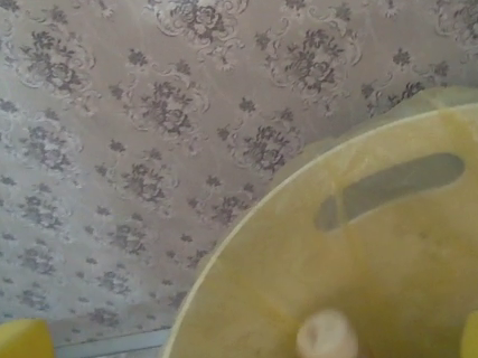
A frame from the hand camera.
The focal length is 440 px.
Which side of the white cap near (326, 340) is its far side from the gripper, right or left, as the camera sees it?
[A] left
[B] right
B
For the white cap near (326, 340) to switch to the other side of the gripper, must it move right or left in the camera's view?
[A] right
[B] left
B
